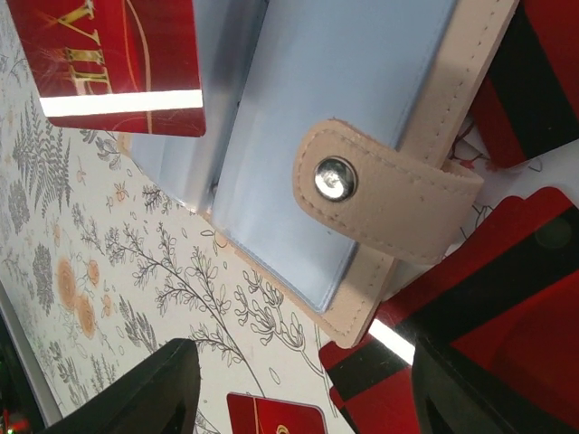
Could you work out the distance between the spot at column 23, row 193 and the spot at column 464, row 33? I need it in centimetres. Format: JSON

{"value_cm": 40.4}

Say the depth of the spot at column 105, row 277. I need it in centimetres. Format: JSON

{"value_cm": 24.8}

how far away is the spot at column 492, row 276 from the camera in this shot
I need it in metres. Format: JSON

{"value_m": 0.089}

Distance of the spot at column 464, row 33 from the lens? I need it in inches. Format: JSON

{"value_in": 3.3}

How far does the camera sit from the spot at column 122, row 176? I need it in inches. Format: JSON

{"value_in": 8.7}

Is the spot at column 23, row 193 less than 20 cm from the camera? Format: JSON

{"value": false}

